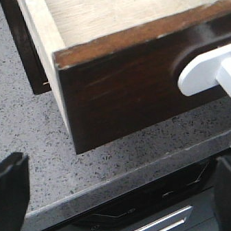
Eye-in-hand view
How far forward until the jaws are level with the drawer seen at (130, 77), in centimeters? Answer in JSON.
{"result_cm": 4.5}
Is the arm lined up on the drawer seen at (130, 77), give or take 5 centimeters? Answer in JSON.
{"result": true}
